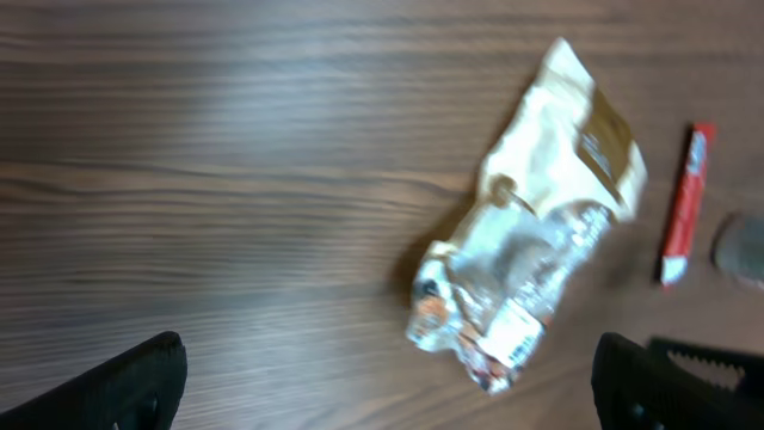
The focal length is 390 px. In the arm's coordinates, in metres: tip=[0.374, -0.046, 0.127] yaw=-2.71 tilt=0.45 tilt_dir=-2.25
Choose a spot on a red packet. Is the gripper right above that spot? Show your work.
Red packet: at (677, 249)
Going straight down, the gripper lands at: (284, 217)
Error right in the image ≈ 0.364 m
Error up in the image ≈ -0.065 m
Image right, in the arm's axes = (cos(yaw), sin(yaw)) = (cos(-2.71), sin(-2.71)) = (-0.908, -0.418)
Image up, in the arm's axes = (-sin(yaw), cos(yaw)) = (0.418, -0.908)
Move = error right * image right + error up * image up = 0.364 * (-0.908, -0.418) + (-0.065) * (0.418, -0.908) = (-0.358, -0.093) m
Goal = tip + move = (0.374, -0.046) + (-0.358, -0.093) = (0.016, -0.139) m
Distance to move = sqrt((-0.358)^2 + (-0.093)^2) = 0.370 m
Lined up (within 0.02 m)? 0.370 >= 0.02, so no
